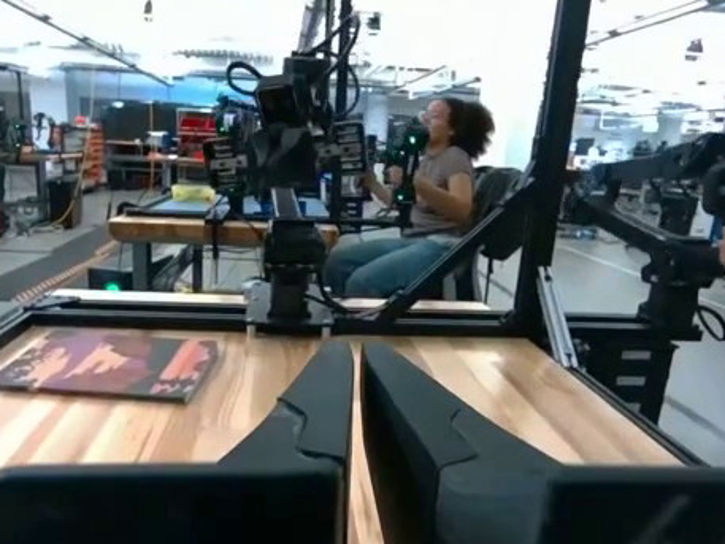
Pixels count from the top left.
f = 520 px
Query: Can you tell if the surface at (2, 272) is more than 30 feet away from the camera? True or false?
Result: False
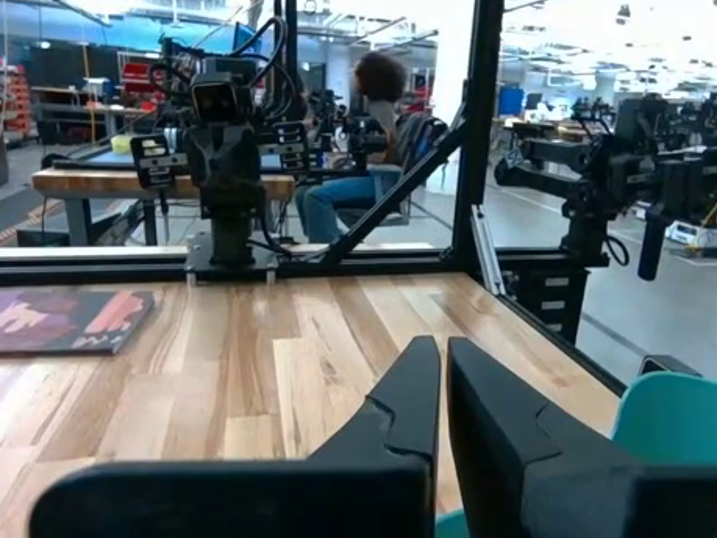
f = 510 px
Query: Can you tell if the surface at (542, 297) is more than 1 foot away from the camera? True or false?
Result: True
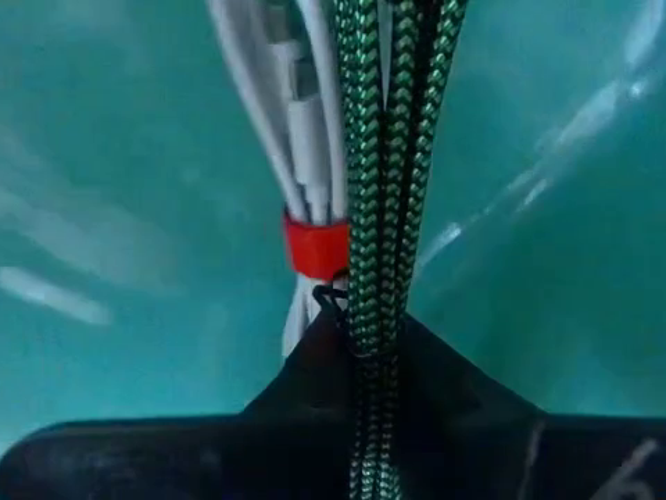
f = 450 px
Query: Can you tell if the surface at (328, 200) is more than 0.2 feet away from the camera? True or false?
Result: True
